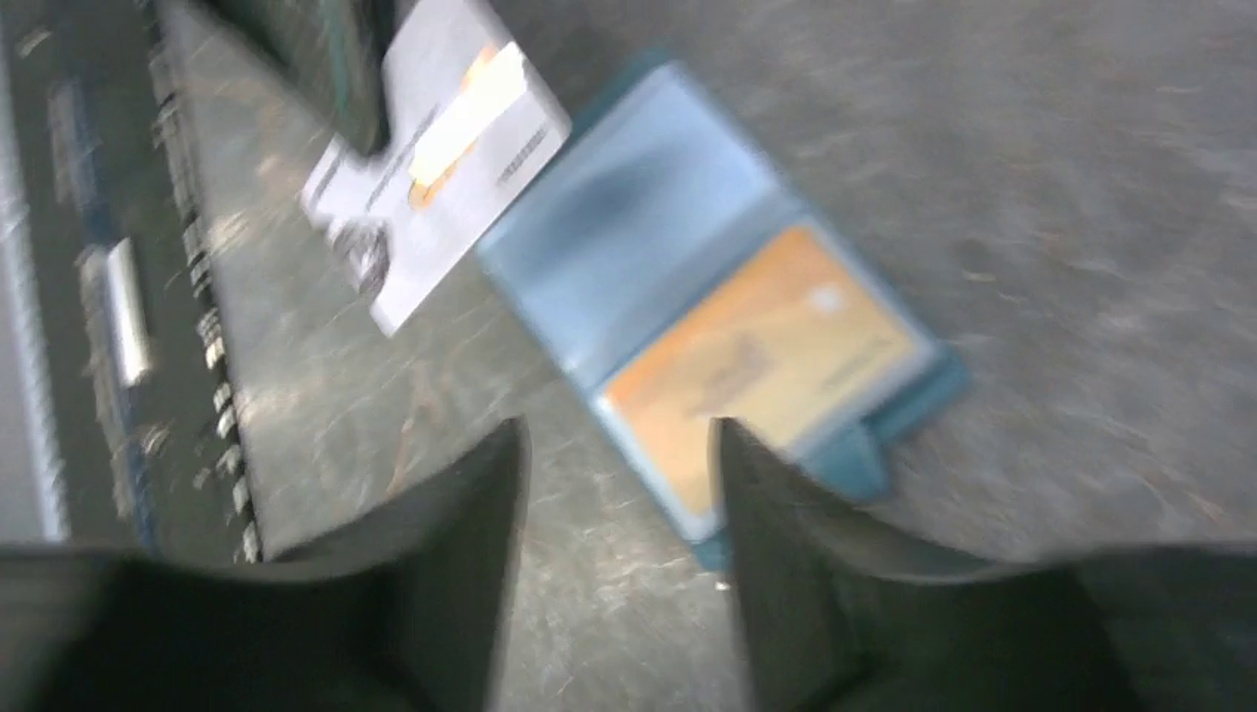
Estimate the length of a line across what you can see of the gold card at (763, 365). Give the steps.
Actual size ≈ 8.6 cm
Endpoints: (652, 461), (860, 283)
Apparent size = √((860 - 652)² + (461 - 283)²) = 274 px
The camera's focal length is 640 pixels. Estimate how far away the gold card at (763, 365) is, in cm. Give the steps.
Depth = focal length · actual size / apparent size = 640 · 8.6 / 274 = 20.1 cm
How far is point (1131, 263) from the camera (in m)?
0.184
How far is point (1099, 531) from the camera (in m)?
0.182
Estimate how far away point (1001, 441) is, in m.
0.192
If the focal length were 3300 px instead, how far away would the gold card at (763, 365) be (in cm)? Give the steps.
Depth = focal length · actual size / apparent size = 3300 · 8.6 / 274 = 103.6 cm
